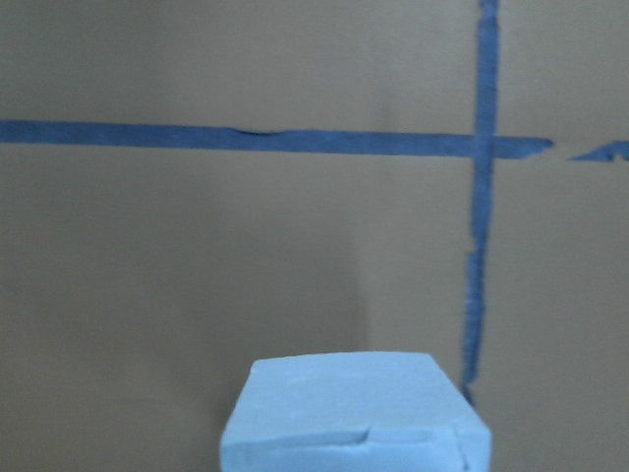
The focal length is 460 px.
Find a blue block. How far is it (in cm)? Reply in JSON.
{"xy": [346, 412], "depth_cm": 13.1}
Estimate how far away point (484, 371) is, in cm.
20.5
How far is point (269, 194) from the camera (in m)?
0.200
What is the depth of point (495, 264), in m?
0.204
